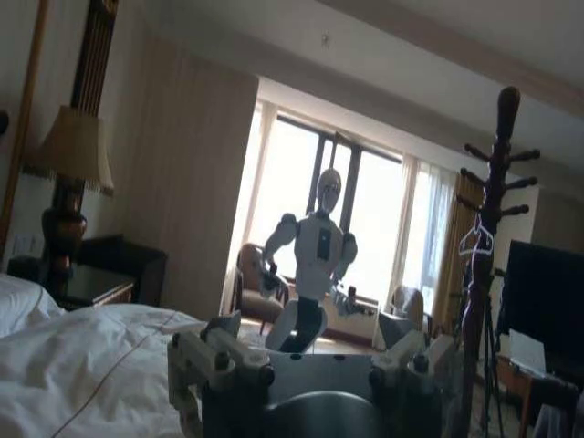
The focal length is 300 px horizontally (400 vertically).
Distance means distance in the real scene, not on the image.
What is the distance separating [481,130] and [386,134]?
1.146m

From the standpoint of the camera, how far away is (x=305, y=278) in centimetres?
182.8

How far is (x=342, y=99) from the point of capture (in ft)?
11.344

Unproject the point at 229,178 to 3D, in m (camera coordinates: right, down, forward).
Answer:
(-0.769, -0.375, 3.381)

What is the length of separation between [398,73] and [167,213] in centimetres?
267.7

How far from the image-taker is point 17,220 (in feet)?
5.396

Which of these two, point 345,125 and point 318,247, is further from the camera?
point 345,125

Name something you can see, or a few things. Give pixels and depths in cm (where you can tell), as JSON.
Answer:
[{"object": "thin clothes hanger", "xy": [476, 243]}, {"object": "dark knobbed coat stand", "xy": [496, 192], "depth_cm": 134.9}]

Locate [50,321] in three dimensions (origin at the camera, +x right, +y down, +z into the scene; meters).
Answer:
(-0.840, 0.254, 1.001)

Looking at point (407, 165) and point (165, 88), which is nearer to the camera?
point (165, 88)

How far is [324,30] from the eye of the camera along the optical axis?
2757 mm

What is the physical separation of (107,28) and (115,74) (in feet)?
1.078

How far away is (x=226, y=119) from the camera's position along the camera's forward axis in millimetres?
3380

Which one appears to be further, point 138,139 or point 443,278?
point 443,278

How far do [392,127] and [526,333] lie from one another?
8.453 ft

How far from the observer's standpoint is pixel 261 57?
10.778ft

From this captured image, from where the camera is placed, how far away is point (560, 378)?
2.944 m

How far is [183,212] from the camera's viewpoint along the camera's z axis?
10.609ft
